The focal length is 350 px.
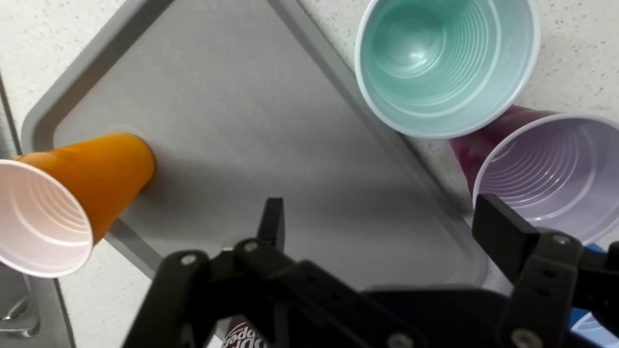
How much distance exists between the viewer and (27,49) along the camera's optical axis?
31.7 cm

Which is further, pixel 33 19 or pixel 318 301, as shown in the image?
pixel 33 19

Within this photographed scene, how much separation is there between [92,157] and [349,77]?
21.0 cm

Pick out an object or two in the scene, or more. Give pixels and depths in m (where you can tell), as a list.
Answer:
- purple cup (555,179): 0.257 m
- can (243,337)
- tray (232,107): 0.320 m

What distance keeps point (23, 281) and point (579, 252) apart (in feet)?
1.81

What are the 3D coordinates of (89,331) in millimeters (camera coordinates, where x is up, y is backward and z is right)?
(-207, -451, -286)

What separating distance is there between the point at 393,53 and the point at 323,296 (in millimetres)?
253

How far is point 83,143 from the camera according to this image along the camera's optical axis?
0.945ft

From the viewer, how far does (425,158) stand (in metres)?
0.33

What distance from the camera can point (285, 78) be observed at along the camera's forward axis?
0.31 meters

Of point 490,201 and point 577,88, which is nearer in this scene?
point 490,201

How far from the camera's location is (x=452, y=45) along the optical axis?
0.892 feet

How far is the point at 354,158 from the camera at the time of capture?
1.081 feet

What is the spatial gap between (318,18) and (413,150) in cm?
14.2

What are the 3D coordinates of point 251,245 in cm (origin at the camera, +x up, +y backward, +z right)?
(-2.4, -11.3, -2.0)

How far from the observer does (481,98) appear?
0.21 m

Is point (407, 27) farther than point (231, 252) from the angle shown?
Yes

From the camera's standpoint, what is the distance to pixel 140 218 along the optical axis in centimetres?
37.4
